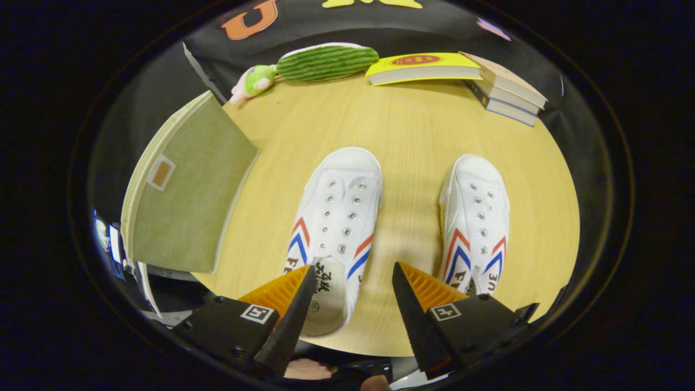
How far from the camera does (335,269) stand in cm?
15.6

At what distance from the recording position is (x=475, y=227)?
140 mm

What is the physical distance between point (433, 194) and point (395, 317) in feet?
0.575

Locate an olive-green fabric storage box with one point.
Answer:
(187, 190)

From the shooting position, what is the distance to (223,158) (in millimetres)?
212

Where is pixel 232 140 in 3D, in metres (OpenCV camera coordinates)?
(-0.189, -0.112, 0.216)

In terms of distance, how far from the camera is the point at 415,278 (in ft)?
0.381

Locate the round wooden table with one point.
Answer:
(412,141)

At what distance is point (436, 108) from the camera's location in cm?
27.5

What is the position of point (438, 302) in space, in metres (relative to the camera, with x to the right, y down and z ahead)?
(0.051, 0.068, 0.081)

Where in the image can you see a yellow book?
(420,67)

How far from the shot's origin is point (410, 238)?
190mm

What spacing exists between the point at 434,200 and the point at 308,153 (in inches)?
7.95

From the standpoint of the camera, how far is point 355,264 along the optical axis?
0.156 meters

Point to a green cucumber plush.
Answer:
(326, 62)

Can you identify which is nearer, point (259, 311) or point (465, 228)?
point (259, 311)

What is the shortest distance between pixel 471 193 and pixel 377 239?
12.0 cm

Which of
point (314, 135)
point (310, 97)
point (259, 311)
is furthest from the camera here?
point (310, 97)

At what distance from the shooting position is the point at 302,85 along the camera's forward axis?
40.1 centimetres

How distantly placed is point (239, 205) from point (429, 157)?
1.008 feet

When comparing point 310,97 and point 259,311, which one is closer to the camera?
point 259,311
